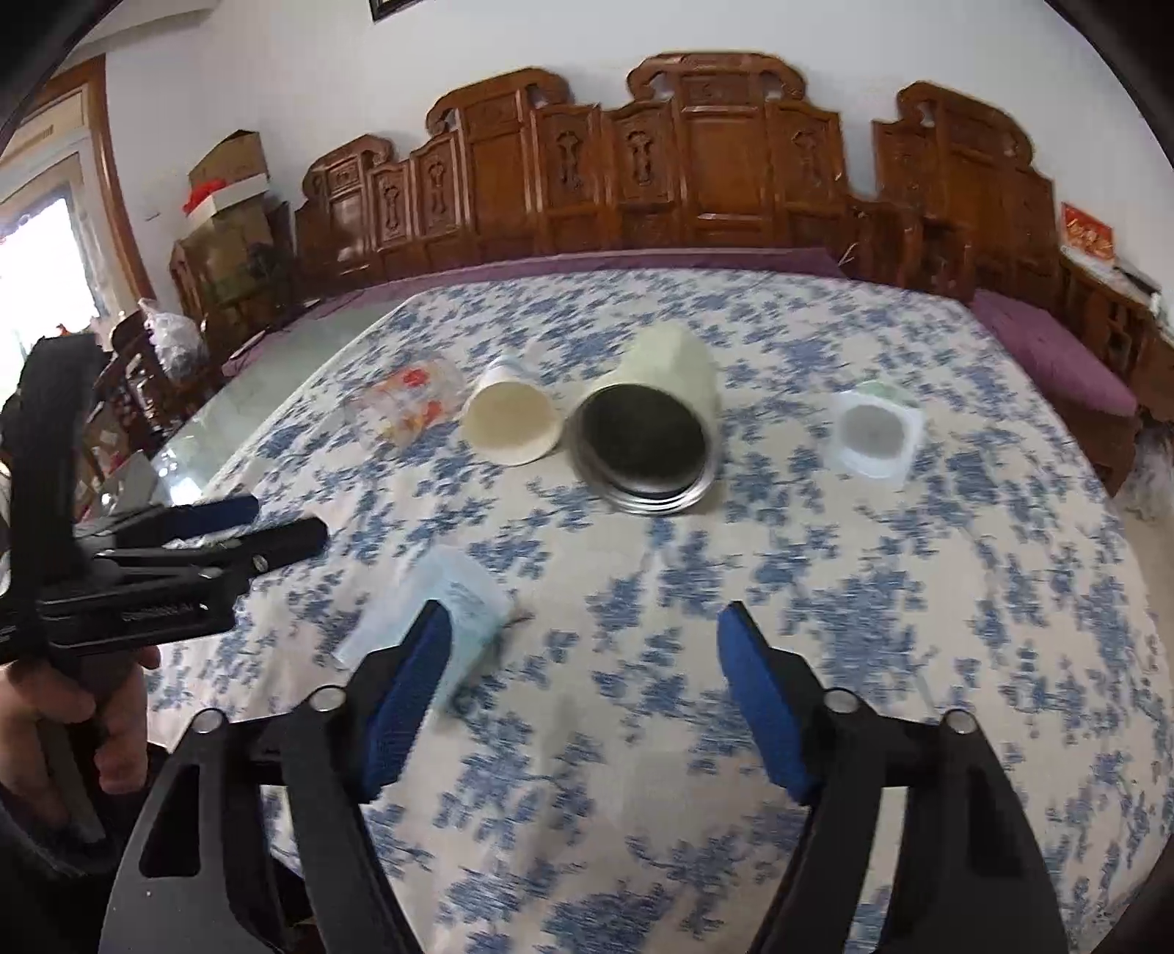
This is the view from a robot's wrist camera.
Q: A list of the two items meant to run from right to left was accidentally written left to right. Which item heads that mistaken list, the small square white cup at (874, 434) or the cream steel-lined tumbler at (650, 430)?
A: the cream steel-lined tumbler
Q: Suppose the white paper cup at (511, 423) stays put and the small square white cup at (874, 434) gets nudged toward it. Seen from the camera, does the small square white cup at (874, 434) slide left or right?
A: left
